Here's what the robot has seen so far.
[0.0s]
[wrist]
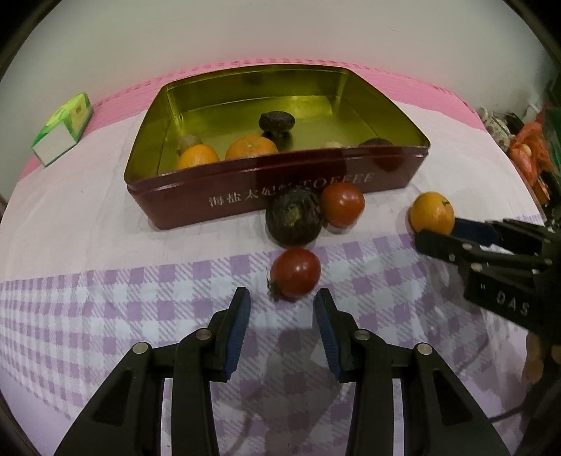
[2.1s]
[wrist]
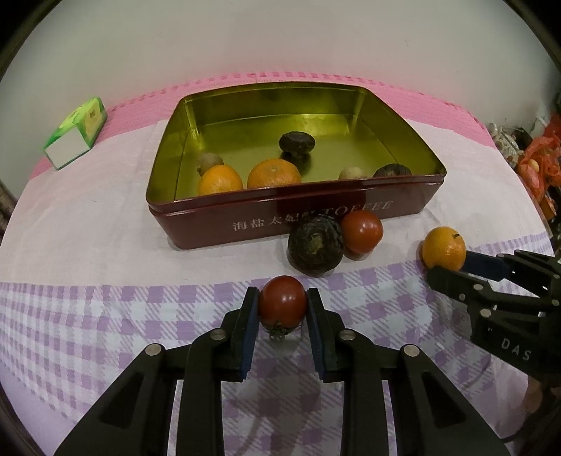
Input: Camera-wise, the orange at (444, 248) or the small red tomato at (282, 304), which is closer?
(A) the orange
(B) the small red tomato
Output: B
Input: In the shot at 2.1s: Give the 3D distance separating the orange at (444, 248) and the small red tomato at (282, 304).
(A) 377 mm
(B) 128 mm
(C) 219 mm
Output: B
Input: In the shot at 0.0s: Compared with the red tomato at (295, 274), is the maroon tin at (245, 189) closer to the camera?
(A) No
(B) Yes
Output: A
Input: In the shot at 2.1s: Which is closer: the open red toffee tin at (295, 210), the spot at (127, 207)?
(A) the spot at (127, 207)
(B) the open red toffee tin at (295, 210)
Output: B
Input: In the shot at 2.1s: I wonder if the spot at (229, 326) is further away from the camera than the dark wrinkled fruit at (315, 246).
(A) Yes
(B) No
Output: B
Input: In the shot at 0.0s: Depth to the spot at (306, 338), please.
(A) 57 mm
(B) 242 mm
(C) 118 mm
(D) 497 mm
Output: C
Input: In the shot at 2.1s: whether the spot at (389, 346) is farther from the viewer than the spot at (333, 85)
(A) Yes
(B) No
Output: B
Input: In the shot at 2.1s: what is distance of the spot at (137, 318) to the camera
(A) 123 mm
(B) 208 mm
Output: A
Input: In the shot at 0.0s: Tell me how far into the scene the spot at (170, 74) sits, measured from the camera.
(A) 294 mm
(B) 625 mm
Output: A
